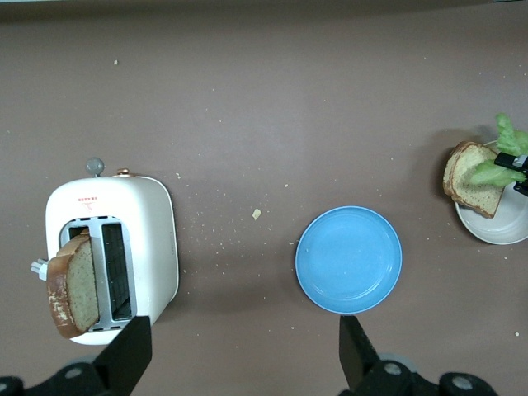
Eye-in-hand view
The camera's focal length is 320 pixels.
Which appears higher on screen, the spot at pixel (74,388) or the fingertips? the fingertips
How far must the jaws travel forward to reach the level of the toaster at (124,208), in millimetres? around 249 mm
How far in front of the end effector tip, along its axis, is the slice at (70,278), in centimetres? around 18.4 cm
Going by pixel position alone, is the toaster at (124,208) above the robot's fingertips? yes
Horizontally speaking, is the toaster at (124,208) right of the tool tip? no
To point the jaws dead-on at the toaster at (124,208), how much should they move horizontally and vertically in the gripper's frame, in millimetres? 174 mm to the left / 32 mm up
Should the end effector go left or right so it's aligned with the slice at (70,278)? left
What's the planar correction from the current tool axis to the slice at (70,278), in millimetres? 208 mm to the left / 39 mm down
